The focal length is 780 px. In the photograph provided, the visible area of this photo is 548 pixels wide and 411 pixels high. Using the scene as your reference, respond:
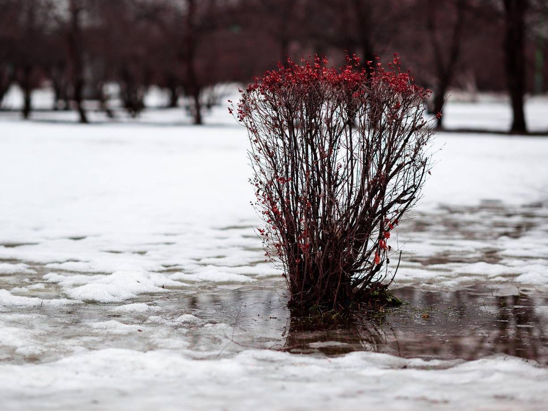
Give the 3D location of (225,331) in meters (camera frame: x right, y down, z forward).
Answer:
(-0.31, 0.79, 4.90)

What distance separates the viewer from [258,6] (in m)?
33.3

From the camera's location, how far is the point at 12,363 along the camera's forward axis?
13.6 feet

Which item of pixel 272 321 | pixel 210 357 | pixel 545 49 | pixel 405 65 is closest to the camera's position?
pixel 210 357

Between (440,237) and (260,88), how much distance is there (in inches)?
164

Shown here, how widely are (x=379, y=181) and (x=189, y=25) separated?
2771cm

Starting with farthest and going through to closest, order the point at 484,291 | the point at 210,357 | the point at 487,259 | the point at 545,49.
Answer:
the point at 545,49
the point at 487,259
the point at 484,291
the point at 210,357

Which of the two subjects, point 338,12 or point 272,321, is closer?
point 272,321

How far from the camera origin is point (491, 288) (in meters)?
6.19

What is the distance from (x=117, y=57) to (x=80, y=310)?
146 ft

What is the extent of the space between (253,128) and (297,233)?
76 cm

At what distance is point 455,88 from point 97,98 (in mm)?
32835

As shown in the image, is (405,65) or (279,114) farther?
(405,65)

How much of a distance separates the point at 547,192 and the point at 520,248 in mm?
5190

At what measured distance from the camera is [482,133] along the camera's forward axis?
28.1 m

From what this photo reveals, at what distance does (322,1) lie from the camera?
1291 inches

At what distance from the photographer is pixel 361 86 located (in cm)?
489

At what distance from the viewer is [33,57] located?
4752cm

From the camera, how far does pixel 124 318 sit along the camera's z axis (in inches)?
202

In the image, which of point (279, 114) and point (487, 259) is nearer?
point (279, 114)

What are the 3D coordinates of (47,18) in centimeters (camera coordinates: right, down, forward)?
(-1034, -855, 3532)

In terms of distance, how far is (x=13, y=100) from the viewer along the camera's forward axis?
234 feet

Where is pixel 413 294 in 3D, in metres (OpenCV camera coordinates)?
(1.06, 0.68, 5.99)
